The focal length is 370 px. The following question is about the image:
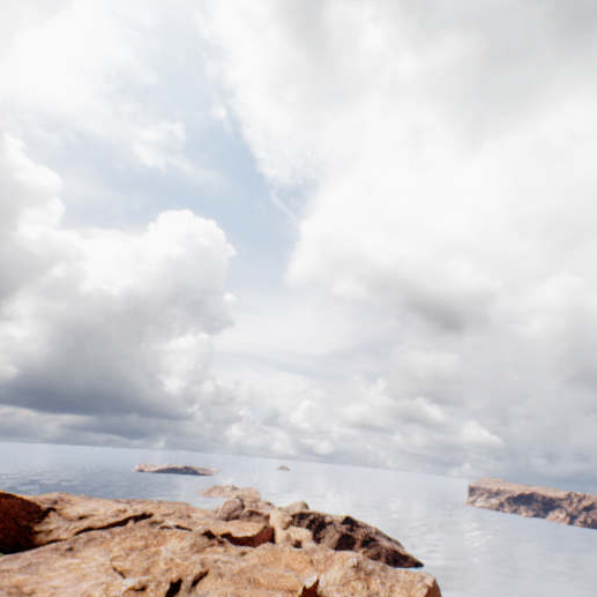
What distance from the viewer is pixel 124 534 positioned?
5724cm

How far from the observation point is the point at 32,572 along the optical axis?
39.4 meters

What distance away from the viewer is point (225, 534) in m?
69.6

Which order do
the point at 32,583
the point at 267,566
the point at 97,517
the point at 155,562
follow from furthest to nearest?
the point at 97,517 > the point at 267,566 > the point at 155,562 > the point at 32,583

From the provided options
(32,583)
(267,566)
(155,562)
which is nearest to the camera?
(32,583)

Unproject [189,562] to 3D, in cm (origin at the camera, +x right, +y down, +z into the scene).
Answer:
(-1296, 3270, 4368)

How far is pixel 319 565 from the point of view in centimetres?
6392

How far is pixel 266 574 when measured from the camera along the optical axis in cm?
4597

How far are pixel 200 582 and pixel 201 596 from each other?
2.19 m

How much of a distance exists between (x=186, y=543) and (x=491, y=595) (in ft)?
214

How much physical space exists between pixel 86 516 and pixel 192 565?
4163cm

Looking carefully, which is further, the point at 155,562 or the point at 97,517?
the point at 97,517

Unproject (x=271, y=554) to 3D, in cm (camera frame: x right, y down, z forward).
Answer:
(-353, 3742, 5077)

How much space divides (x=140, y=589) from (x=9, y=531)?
32548 millimetres

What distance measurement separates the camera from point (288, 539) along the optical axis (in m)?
76.1

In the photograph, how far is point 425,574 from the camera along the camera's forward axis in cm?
5815

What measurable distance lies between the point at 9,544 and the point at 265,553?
3782 cm

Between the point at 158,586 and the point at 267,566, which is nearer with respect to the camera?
the point at 158,586

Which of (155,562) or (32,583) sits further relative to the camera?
(155,562)

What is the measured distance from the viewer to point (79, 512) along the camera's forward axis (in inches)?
2848

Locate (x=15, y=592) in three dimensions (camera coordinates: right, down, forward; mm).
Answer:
(-26661, 28410, 35131)

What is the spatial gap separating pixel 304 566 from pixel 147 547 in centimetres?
2432

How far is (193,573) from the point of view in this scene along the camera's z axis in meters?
41.7
